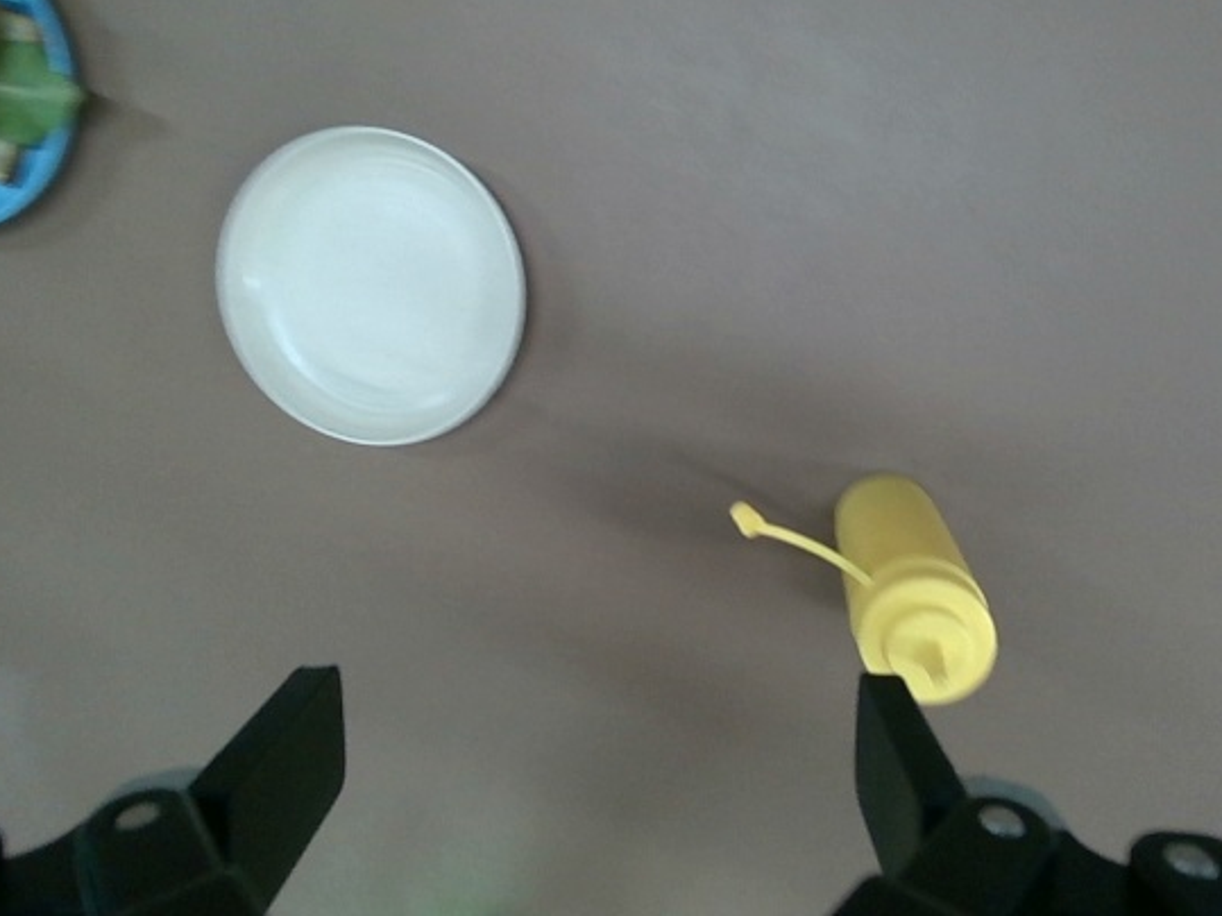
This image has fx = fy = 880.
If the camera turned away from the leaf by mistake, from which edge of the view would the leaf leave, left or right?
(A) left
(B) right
A
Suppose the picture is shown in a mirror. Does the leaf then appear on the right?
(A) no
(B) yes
B
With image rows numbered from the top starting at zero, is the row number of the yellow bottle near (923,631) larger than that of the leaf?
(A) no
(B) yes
B
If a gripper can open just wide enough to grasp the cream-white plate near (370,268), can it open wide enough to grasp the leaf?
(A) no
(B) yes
B
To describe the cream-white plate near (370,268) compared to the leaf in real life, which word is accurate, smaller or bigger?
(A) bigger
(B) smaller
A
